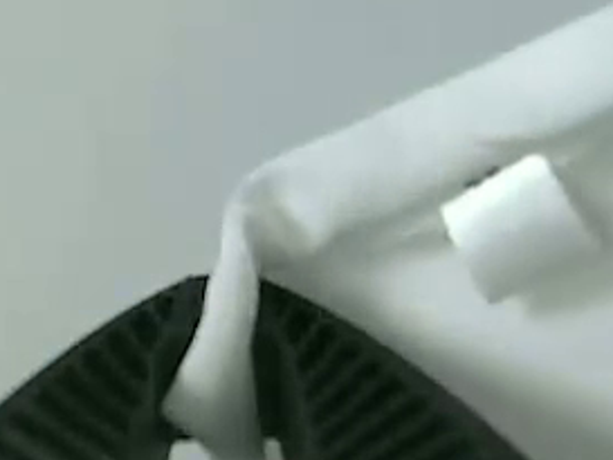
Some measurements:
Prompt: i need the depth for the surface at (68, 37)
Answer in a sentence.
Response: The surface at (68, 37) appears at a camera distance of 0.514 m.

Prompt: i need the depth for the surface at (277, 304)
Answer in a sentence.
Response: The surface at (277, 304) appears at a camera distance of 0.130 m.

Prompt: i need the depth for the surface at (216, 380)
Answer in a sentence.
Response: The surface at (216, 380) appears at a camera distance of 0.121 m.

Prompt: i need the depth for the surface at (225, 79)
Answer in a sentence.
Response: The surface at (225, 79) appears at a camera distance of 0.517 m.

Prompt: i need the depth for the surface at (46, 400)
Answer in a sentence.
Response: The surface at (46, 400) appears at a camera distance of 0.104 m.

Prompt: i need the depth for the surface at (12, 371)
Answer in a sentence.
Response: The surface at (12, 371) appears at a camera distance of 0.585 m.

